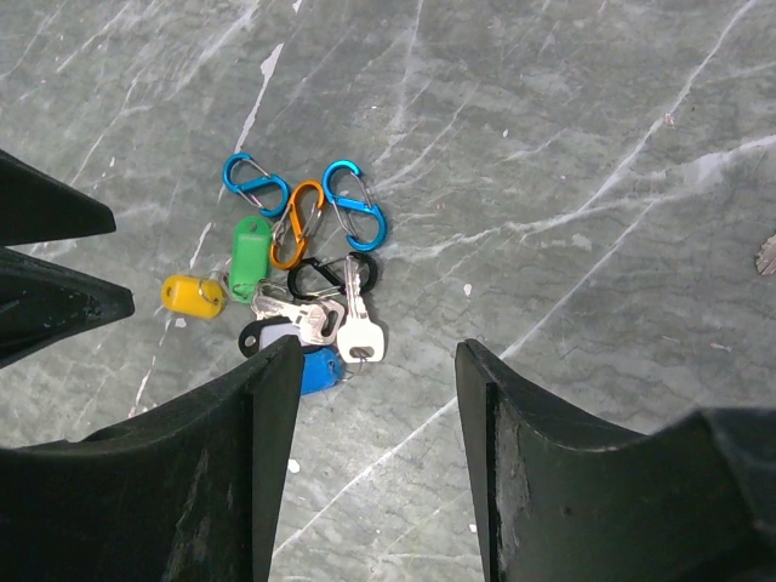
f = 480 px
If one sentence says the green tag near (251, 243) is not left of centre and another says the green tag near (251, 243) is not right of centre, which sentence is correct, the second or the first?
the second

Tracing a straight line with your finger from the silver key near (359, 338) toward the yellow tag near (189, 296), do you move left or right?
left

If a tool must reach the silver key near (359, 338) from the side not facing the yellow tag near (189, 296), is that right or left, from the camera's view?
right

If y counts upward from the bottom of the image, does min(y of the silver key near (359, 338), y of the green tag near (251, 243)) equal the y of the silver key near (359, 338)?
yes

